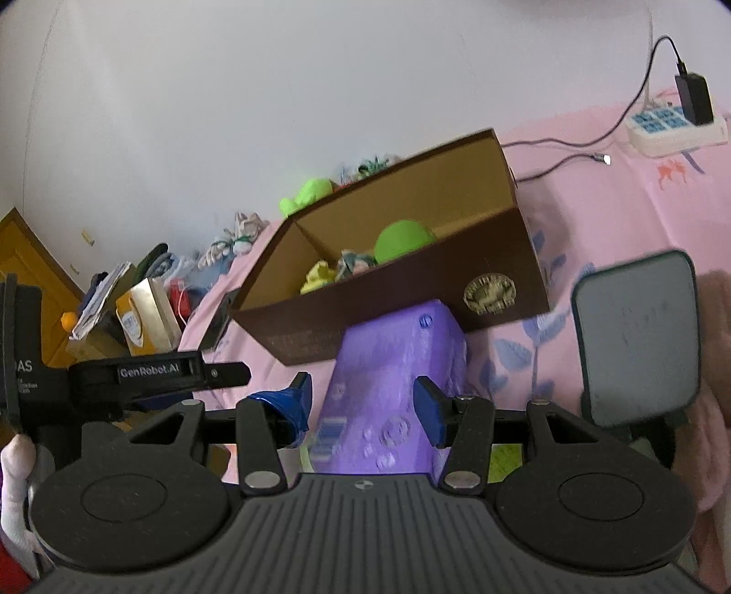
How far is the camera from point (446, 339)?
255 mm

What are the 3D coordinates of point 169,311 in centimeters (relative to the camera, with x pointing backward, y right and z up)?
(-77.0, -50.1, -3.5)

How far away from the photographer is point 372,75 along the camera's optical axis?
561 millimetres

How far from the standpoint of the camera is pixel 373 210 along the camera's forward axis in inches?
18.65

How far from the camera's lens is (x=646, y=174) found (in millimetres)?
296

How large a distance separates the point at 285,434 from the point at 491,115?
0.662m

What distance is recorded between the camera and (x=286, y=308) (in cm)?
32.0

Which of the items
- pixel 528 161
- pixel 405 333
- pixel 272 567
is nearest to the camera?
pixel 272 567

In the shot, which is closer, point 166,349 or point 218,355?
point 218,355

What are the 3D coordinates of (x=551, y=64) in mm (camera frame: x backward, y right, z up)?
(-438, 336, 420)

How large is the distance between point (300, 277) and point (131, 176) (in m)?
0.920

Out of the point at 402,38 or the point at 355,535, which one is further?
the point at 402,38

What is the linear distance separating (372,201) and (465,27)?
1.254 ft

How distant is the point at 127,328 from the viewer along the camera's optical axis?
2.519 feet

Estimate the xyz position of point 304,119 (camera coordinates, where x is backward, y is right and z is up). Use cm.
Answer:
(-66.9, -13.4, 39.1)

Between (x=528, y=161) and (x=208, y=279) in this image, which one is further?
(x=208, y=279)

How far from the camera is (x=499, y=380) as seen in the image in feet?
0.844

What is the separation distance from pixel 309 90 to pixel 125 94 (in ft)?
2.016

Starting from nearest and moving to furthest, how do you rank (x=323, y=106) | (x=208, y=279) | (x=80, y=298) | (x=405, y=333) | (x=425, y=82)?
(x=405, y=333)
(x=425, y=82)
(x=323, y=106)
(x=208, y=279)
(x=80, y=298)

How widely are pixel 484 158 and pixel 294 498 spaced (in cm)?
42.1

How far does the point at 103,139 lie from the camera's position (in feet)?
2.696

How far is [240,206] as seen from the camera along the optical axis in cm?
91.2

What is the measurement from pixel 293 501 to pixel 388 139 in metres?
0.714
